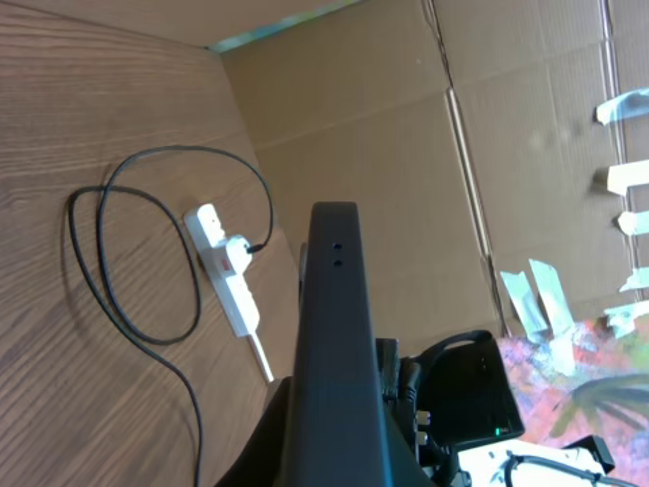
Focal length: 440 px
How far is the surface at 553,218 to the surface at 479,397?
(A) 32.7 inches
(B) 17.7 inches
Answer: A
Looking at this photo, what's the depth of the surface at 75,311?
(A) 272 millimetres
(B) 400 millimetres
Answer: B
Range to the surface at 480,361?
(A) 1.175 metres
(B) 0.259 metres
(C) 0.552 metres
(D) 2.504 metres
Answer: B
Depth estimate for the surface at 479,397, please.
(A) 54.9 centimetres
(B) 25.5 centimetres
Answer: B
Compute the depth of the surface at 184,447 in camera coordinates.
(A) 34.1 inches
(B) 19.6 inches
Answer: B
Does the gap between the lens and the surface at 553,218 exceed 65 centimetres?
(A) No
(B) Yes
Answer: B
